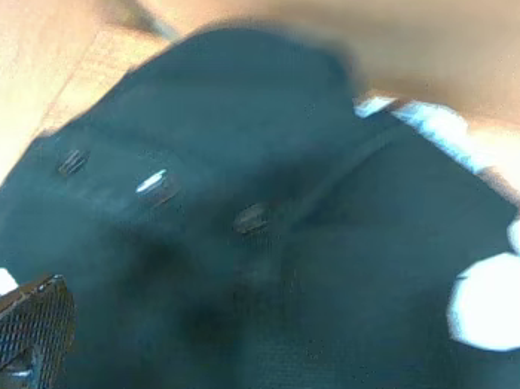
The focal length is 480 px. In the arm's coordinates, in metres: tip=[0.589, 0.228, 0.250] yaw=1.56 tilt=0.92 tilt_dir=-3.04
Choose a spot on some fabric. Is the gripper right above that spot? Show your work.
Fabric: at (260, 272)
Going straight down, the gripper lands at: (329, 327)
Gap right in the picture: about -0.022 m
Gap up in the picture: about 0.017 m
Picture right, in the arm's axes = (cos(yaw), sin(yaw)) = (cos(1.56), sin(1.56)) = (0.011, 1.000)
Picture up, in the arm's axes = (-sin(yaw), cos(yaw)) = (-1.000, 0.011)
Move = gap right * picture right + gap up * picture up = -0.022 * (0.011, 1.000) + 0.017 * (-1.000, 0.011) = (-0.017, -0.022) m
New position = tip + move = (0.589, 0.228) + (-0.017, -0.022) = (0.572, 0.206) m
Distance to move = sqrt((-0.017)^2 + (-0.022)^2) = 0.028 m
Lined up (within 0.02 m)? 0.028 >= 0.02, so no
